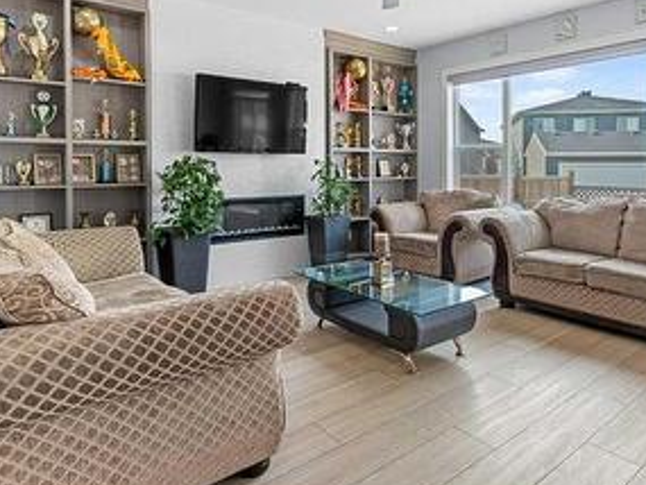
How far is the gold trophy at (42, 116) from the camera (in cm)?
357.4
